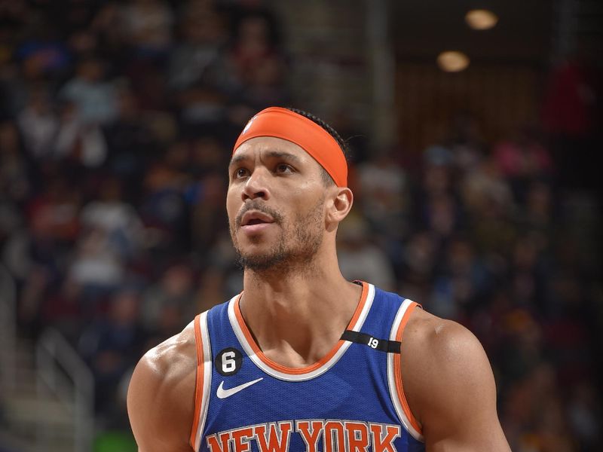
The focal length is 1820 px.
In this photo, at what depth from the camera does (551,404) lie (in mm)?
15867

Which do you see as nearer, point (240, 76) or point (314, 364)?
point (314, 364)

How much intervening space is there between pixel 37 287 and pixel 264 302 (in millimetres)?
10301

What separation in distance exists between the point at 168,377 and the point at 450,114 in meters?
18.6

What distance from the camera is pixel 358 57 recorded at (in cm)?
2166

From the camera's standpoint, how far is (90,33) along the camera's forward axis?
62.0 feet

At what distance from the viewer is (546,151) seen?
62.6 feet

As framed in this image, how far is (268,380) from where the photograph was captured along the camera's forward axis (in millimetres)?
5687

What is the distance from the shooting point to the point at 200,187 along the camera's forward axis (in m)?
16.8

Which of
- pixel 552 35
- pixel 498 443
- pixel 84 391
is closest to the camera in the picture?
pixel 498 443

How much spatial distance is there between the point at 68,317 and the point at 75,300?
0.56ft

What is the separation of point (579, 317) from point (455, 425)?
39.4ft

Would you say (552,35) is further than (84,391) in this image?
Yes

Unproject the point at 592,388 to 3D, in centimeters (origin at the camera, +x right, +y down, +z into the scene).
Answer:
(270, 151, 1694)

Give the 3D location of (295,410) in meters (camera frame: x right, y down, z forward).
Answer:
(-0.02, 0.56, 5.58)

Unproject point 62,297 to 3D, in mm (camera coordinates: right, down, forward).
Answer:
(-2075, 626, 15844)

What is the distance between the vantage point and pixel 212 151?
17422 millimetres

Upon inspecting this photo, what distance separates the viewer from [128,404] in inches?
241

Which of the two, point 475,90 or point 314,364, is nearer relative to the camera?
point 314,364

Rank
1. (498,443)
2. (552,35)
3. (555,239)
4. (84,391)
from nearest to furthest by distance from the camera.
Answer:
(498,443)
(84,391)
(555,239)
(552,35)

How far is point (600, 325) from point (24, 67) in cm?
632

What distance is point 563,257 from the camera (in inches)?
709

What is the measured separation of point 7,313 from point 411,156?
498 centimetres
